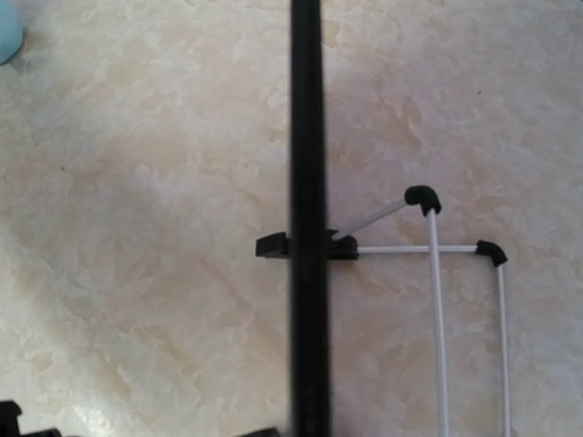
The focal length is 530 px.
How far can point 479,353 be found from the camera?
36.0 cm

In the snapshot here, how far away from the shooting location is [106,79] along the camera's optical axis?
483mm

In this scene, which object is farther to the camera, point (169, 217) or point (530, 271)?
point (169, 217)

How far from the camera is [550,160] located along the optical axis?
393 mm

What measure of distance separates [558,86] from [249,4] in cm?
29.0

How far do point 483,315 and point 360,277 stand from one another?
0.093m

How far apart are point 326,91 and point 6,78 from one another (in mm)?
335

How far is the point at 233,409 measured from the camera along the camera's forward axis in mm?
375

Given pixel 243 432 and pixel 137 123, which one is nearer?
pixel 243 432

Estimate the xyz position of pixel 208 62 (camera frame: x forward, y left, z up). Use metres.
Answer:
(0.470, 0.076, 0.142)

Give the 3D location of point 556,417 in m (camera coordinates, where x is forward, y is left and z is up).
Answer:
(0.337, -0.185, -0.140)

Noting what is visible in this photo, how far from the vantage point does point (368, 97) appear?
17.08 inches

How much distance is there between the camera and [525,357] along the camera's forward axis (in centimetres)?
35.4

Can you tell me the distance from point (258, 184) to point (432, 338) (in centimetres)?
17.8

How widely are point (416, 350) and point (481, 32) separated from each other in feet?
0.910

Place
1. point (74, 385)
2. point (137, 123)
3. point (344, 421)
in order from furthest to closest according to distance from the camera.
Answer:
point (137, 123), point (74, 385), point (344, 421)

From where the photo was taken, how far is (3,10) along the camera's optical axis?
18.57 inches

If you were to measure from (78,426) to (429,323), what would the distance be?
280mm

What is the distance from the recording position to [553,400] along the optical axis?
34.1 centimetres

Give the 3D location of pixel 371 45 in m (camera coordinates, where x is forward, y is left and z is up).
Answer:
(0.449, -0.070, 0.151)

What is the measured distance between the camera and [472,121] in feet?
1.356

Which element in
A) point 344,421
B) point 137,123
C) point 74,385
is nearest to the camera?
point 344,421

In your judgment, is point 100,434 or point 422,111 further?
point 422,111
